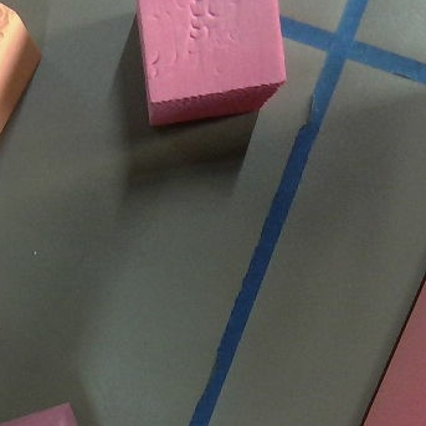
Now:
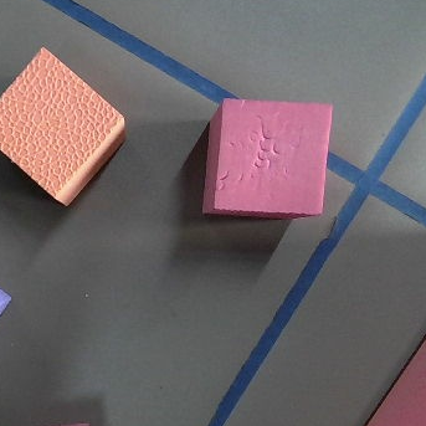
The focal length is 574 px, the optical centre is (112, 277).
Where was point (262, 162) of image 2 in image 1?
[199, 31]
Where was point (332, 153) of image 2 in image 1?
[290, 17]
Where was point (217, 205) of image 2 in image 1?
[155, 97]
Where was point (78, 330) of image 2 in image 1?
[35, 296]
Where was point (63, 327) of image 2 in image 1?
[16, 295]
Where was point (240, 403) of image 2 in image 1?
[242, 343]
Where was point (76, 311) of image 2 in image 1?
[27, 273]
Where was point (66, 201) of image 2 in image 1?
out of view
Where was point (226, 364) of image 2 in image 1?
[216, 300]
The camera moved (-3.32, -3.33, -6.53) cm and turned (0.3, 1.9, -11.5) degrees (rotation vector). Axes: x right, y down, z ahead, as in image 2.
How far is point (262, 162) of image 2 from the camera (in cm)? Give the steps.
Same point in image 1: (199, 31)
Lens distortion: small
Without the rotation = (199, 31) rotated by (-0.3, -1.9, 11.5) degrees = (226, 56)
Shift in y = 56 − 162 = -106 px
Pixels from centre = 56 − 277 = -221 px
Depth = (focal length × move down − pixels from centre × move ahead) ÷ shift = (574 × (-3.33) − (-221) × (-6.53)) ÷ (-106) = (-1911.42 − 1443.13) ÷ (-106) = -3354.55 ÷ (-106) = 31.6 cm
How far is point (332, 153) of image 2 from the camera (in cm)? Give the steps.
Same point in image 1: (290, 17)
Lens distortion: small
Without the rotation = (290, 17) rotated by (-0.3, -1.9, 11.5) degrees = (316, 62)
Shift in y = 62 − 153 = -91 px
Pixels from centre = 62 − 277 = -215 px
Depth = (focal length × move down − pixels from centre × move ahead) ÷ shift = (574 × (-3.33) − (-215) × (-6.53)) ÷ (-91) = (-1911.42 − 1403.95) ÷ (-91) = -3315.37 ÷ (-91) = 36.4 cm
